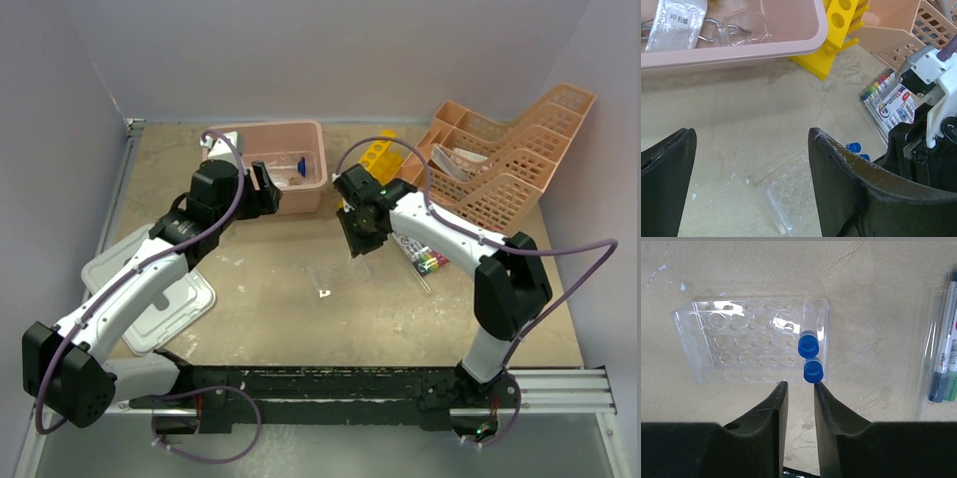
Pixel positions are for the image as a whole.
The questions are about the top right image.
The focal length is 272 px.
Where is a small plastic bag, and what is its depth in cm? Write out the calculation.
Location: (676, 16)
Endpoints: (655, 16), (701, 28)
Apparent size = sqrt((701 - 655)^2 + (28 - 16)^2) = 48 px
Real size: about 5.7 cm
Depth = focal length * real size / apparent size = 272 * 5.7 / 48 = 32.3 cm
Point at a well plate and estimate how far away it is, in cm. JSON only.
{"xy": [796, 190], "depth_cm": 38.6}
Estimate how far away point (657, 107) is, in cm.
33.7
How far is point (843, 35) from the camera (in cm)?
35.8
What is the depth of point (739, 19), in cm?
38.5
